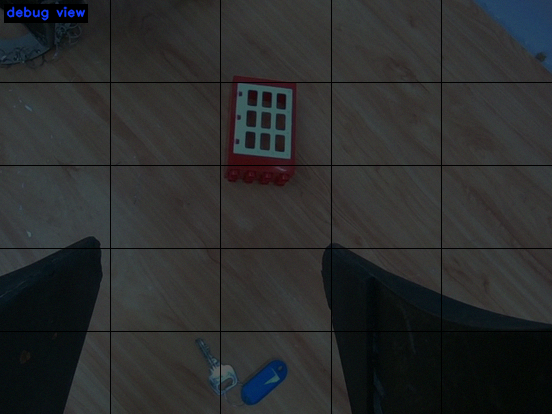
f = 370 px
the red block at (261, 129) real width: 6.4cm
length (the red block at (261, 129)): 10.0cm
